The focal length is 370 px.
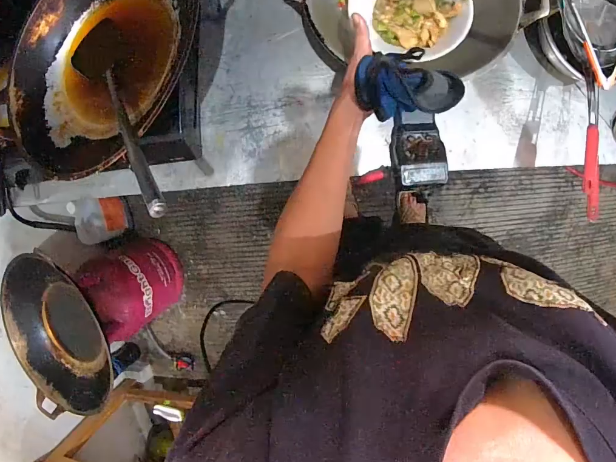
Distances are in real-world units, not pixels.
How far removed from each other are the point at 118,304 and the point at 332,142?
0.973m

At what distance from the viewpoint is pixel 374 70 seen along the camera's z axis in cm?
39.6

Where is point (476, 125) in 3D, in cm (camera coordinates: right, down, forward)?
(35.5, -22.4, 71.4)

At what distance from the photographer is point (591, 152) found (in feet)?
1.823

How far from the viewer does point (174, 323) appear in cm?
141.6

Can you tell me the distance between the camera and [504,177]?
1283mm

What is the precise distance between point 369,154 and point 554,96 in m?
0.462

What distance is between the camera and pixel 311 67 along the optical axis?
0.730m

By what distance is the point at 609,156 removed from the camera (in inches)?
26.40

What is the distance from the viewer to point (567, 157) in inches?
27.82

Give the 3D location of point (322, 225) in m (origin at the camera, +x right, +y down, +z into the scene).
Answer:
(0.017, -0.006, 0.414)

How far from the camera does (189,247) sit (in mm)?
1351

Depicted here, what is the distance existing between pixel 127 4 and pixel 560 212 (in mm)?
1582

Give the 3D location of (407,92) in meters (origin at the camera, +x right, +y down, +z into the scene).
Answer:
(0.110, -0.157, 0.391)

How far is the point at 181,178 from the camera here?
2.558ft

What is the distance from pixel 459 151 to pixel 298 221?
1.571 ft
